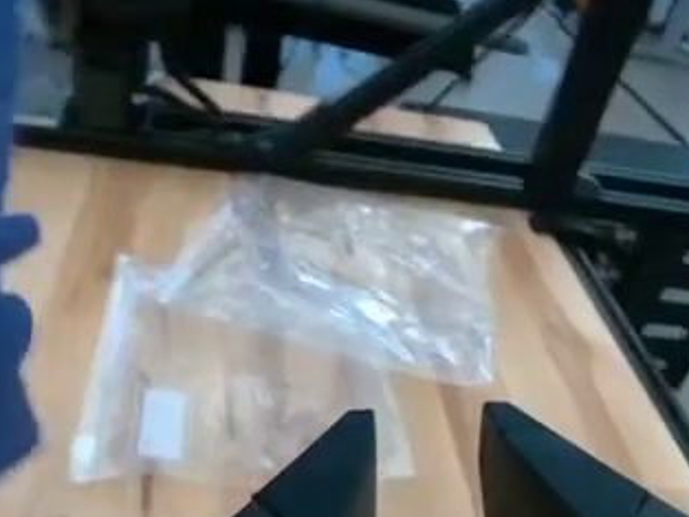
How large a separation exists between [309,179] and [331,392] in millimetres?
245

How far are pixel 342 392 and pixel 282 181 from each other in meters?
0.241

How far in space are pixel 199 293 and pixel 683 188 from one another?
0.472 meters

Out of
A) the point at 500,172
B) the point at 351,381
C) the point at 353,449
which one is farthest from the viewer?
the point at 500,172

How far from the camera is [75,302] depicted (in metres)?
0.416

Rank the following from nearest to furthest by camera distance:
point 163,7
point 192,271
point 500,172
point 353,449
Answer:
point 353,449 < point 192,271 < point 163,7 < point 500,172

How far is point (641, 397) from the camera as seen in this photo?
0.431 metres

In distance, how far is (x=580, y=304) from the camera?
20.05 inches

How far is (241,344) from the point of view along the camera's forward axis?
1.342 feet

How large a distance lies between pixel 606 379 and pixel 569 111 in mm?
233

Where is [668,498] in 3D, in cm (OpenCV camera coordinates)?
(17.4, 12.9, 36.6)

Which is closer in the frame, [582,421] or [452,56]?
[582,421]

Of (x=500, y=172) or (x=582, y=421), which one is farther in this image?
(x=500, y=172)

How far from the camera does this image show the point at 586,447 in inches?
15.27

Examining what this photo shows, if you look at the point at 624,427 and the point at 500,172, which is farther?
the point at 500,172

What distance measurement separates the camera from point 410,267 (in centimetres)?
49.8

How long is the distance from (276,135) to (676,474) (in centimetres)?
38.1

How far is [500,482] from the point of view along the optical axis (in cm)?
9.2

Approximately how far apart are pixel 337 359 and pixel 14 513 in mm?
185

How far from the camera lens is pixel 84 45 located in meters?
0.526

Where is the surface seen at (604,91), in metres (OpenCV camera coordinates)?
(0.203, -0.130, 0.558)

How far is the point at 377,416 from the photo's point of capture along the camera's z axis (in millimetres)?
380

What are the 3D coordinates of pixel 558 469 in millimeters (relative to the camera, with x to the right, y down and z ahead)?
(24, 24, 77)
